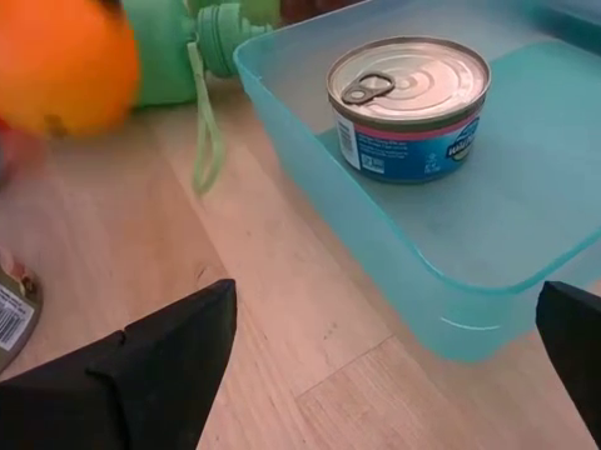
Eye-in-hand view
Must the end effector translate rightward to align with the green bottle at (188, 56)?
no

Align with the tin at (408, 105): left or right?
right

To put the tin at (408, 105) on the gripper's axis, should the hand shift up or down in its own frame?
up

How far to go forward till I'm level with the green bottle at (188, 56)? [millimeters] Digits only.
190

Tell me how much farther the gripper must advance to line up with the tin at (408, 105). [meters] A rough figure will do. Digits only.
0.11

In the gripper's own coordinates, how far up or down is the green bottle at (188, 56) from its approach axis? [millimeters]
up: 68

